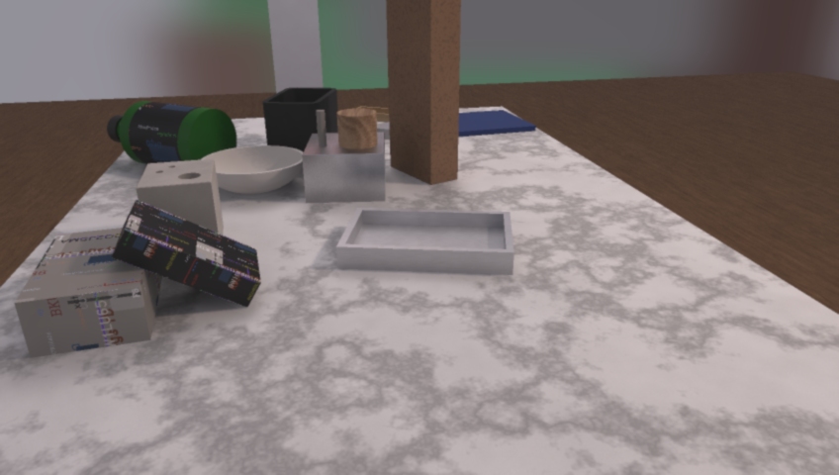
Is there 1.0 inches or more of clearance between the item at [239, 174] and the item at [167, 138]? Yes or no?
no

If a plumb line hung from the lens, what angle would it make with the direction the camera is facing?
67 degrees

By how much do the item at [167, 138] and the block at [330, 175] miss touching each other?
3.8 inches

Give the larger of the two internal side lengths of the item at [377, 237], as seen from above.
4.4 inches

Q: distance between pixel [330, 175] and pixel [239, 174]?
3.2 inches

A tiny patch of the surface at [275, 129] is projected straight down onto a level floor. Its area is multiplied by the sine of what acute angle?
0 degrees

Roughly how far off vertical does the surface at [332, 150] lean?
88 degrees

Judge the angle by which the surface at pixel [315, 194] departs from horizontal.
90 degrees

